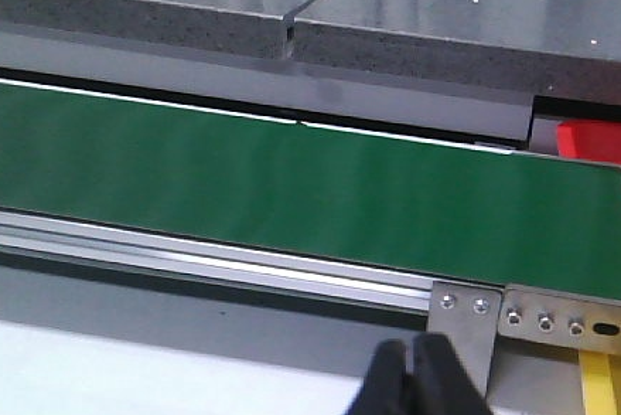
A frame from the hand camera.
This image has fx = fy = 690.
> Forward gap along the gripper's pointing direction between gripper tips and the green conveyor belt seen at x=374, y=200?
26.3 centimeters.
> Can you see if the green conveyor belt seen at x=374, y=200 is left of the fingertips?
Yep.
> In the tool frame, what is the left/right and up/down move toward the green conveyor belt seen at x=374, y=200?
2.2 centimeters to the left; 6.4 centimeters down.
